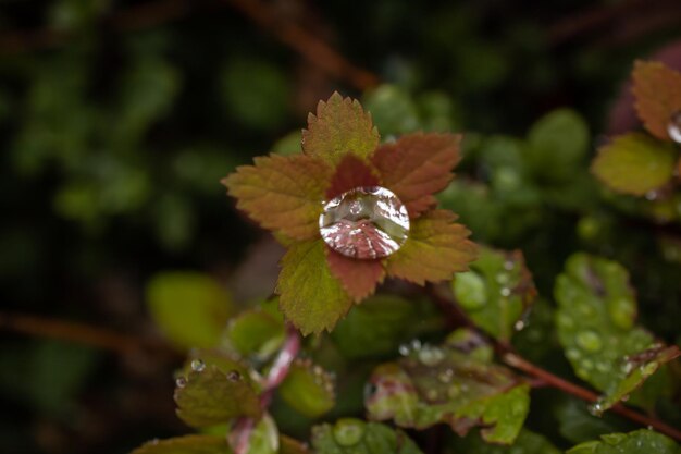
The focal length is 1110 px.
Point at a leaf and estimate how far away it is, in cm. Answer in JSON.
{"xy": [450, 391], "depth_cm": 10.2}
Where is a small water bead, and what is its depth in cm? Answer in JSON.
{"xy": [364, 223], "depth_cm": 9.1}
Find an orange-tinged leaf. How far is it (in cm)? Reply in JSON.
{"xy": [282, 193], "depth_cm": 9.2}
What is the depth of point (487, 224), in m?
0.117
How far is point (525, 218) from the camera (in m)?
0.121
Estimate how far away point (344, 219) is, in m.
0.093
